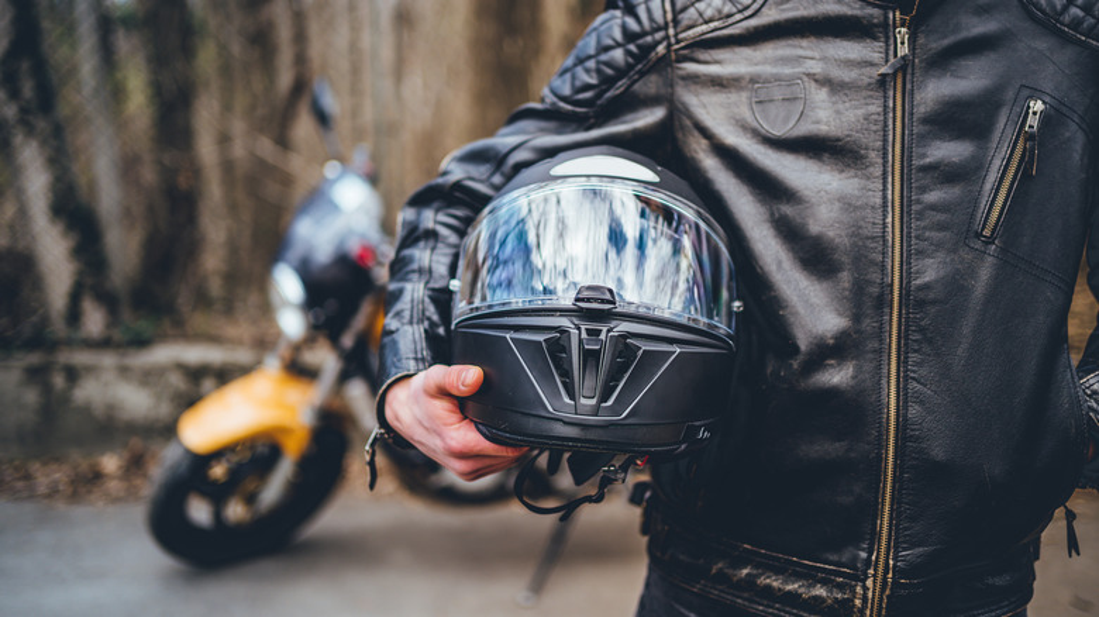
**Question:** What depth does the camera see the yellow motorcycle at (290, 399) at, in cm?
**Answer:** roughly 184.7 centimeters

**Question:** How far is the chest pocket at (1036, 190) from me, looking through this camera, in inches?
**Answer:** roughly 28.3 inches

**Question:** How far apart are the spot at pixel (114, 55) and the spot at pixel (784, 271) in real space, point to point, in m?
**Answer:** roughly 2.693 meters

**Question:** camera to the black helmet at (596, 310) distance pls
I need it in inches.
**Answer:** roughly 27.9 inches

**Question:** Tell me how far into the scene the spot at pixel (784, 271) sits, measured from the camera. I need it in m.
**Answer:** roughly 0.757 meters

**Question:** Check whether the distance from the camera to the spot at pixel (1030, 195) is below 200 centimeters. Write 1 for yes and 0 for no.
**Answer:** 1

